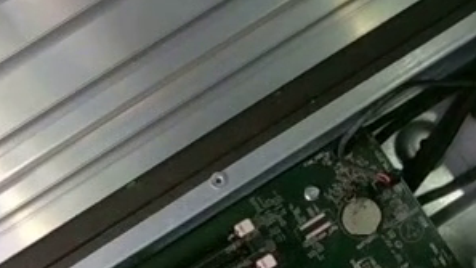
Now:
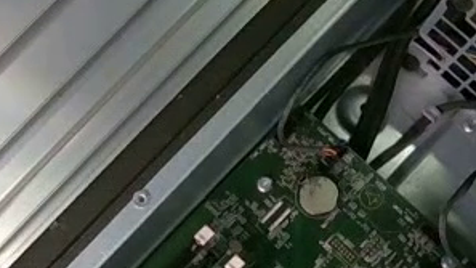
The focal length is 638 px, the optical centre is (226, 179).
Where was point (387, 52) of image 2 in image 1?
[459, 95]
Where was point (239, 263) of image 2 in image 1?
[271, 263]
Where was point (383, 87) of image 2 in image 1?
[447, 128]
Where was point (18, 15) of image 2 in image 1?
out of view
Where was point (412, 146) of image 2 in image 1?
[461, 192]
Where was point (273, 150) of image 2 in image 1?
[328, 162]
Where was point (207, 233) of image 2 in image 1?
[247, 226]
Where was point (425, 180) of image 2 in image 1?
[465, 227]
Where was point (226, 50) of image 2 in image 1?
[331, 60]
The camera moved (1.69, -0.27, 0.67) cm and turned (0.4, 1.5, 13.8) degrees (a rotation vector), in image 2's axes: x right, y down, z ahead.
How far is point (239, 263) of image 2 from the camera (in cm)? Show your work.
Same point in image 1: (271, 263)
Lens distortion: small
With the camera's turn undone = (271, 263) rotated by (-0.4, -1.5, -13.8) degrees = (274, 256)
Shift in x = 274 − 239 = 35 px
Pixels from centre = 274 − 226 = 48 px
Depth = (focal length × move right − pixels from centre × move ahead) ÷ shift = (638 × 1.69 − 48 × 0.67) ÷ 35 = (1078.22 − 32.16) ÷ 35 = 1046.06 ÷ 35 = 29.9 cm
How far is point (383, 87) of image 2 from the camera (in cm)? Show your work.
Same point in image 1: (447, 128)
Lens distortion: small
With the camera's turn undone = (447, 128) rotated by (-0.4, -1.5, -13.8) degrees = (411, 84)
Shift in x = 411 − 383 = 28 px
Pixels from centre = 411 − 226 = 185 px
Depth = (focal length × move right − pixels from centre × move ahead) ÷ shift = (638 × 1.69 − 185 × 0.67) ÷ 28 = (1078.22 − 123.95) ÷ 28 = 954.27 ÷ 28 = 34.1 cm
